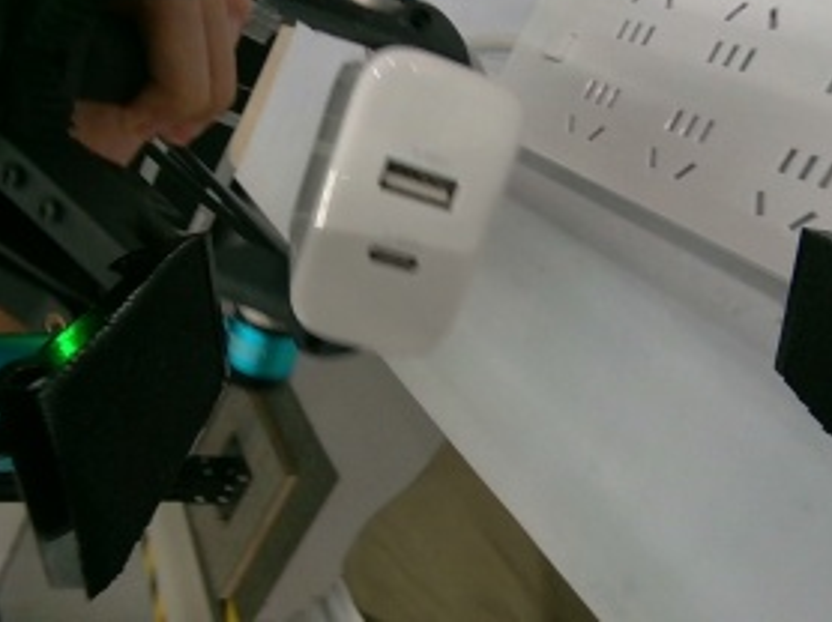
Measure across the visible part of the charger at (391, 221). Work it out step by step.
Real span ≈ 4.8 cm
Edges: (351, 341), (445, 60)
Span in the image = √((445 − 351)² + (341 − 60)²) = 296 px
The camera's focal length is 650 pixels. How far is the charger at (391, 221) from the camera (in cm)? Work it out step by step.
Depth = focal length × real span / span in the image = 650 × 4.8 / 296 = 10.5 cm
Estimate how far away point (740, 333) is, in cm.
21.5
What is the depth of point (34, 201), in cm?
13.1
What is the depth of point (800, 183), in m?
0.185
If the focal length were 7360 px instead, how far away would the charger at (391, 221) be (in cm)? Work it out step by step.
Depth = focal length × real span / span in the image = 7360 × 4.8 / 296 = 119.4 cm
